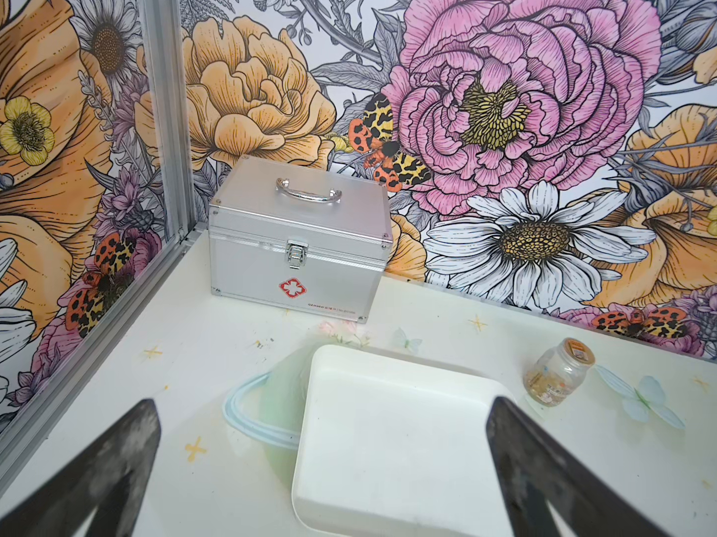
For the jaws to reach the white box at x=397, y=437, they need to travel 9 centimetres to the right, 31 centimetres down and 20 centimetres forward.
